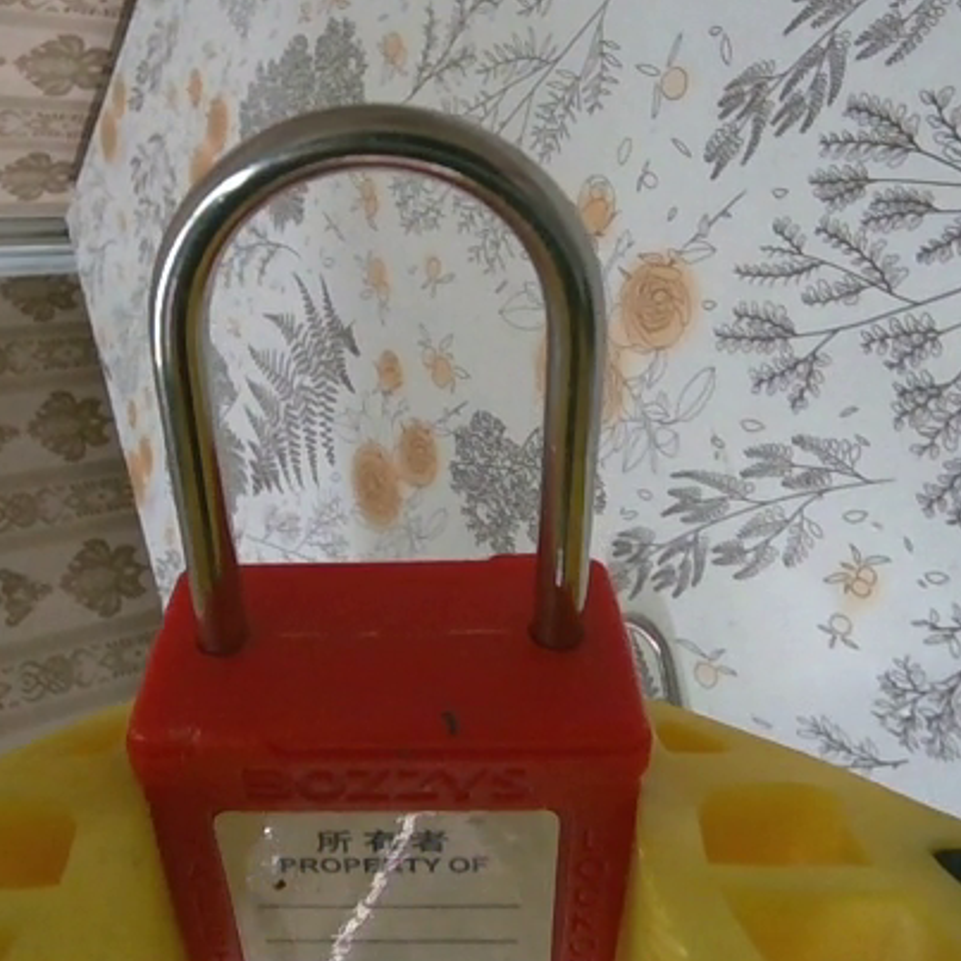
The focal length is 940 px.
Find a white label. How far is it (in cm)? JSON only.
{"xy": [339, 890], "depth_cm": 7.6}
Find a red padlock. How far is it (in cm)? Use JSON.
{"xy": [392, 757], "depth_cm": 6.8}
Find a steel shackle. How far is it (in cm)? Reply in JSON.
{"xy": [339, 139], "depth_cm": 6.0}
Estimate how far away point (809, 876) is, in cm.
6.4
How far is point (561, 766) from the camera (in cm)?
6.8
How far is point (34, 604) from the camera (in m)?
0.763
